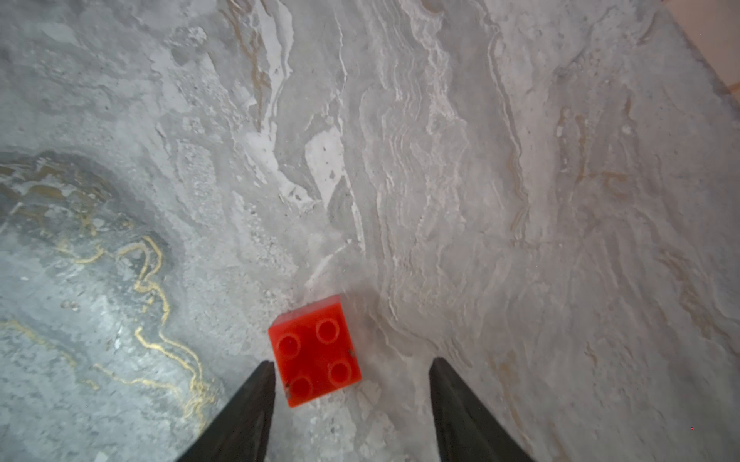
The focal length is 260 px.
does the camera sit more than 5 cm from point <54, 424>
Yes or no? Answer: Yes
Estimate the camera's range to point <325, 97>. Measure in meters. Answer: About 0.137 m.
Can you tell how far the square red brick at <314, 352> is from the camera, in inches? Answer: I'd estimate 4.3 in.
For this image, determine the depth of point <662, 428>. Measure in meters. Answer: Looks like 0.139 m.
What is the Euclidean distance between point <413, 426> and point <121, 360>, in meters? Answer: I'd say 0.142 m.
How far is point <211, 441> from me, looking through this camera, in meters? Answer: Looks like 0.061 m.
